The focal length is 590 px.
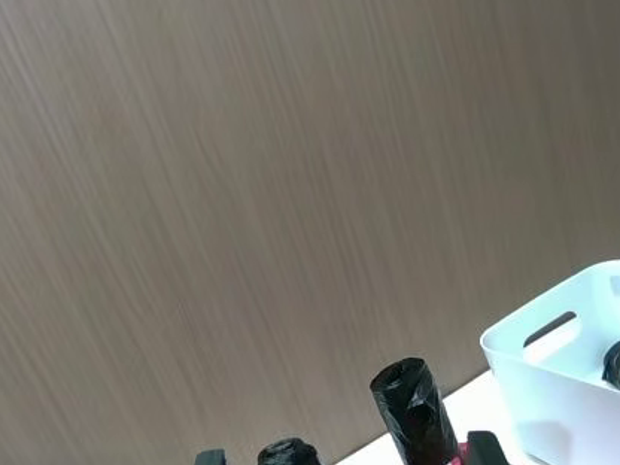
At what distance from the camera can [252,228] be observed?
1.790 feet

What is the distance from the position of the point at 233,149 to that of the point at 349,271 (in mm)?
167

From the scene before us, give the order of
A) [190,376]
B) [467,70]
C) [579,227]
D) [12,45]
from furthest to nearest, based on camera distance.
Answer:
[579,227]
[467,70]
[190,376]
[12,45]

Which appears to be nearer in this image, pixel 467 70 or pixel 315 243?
pixel 315 243

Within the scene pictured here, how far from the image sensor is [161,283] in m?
0.514

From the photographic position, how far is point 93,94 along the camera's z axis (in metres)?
0.484

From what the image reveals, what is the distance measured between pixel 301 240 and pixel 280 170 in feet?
0.228

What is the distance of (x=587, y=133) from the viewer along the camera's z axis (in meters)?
0.702

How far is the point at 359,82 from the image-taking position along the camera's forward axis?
0.578 metres

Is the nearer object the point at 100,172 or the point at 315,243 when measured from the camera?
the point at 100,172

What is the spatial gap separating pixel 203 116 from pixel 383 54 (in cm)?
19.2

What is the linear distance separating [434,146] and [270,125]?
0.596 ft

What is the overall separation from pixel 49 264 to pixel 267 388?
0.226 metres

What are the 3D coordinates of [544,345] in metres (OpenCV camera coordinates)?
(0.239, 0.115, 0.586)

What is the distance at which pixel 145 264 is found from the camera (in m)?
0.508

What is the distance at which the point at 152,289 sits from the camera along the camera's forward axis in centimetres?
51.1

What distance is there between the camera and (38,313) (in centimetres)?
47.4

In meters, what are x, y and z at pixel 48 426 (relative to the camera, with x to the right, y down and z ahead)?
(-0.216, 0.161, 0.478)

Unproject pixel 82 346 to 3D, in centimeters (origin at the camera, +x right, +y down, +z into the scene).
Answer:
(-19.0, 9.6, 48.8)

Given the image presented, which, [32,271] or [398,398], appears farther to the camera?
[32,271]

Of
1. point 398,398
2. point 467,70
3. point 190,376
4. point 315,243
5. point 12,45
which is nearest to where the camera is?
point 398,398

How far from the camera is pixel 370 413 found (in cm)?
61.5

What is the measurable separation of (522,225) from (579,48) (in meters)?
0.214
